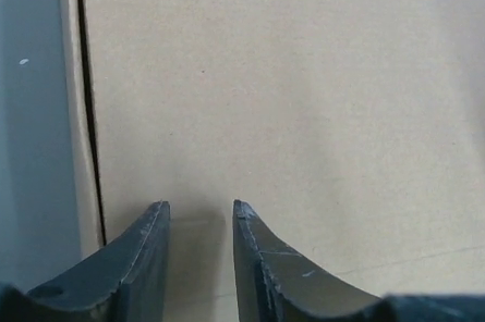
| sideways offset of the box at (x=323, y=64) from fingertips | Right by 0.053 m. |
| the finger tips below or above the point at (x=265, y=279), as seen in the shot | Above. |
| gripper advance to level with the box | 0.067 m. |
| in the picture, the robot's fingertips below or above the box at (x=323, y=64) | Below. |
